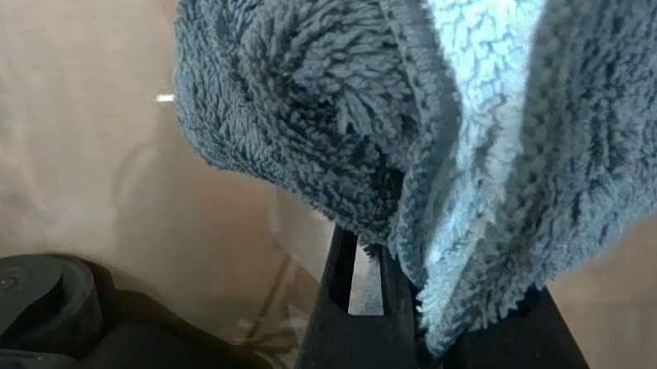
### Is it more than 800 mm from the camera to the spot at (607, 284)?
No

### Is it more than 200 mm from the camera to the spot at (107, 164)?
Yes

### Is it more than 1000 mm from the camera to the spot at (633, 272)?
No

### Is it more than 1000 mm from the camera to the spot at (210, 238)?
No

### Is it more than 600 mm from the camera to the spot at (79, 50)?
No

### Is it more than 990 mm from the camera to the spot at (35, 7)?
No

